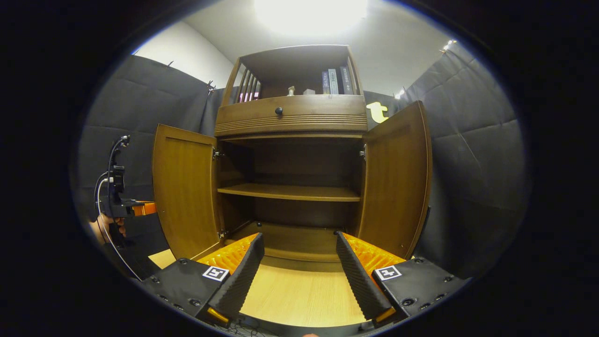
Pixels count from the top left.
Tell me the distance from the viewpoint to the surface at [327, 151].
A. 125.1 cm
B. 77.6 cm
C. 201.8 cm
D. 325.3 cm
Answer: B
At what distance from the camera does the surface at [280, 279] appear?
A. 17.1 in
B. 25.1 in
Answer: A
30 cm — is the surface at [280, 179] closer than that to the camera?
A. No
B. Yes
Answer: A
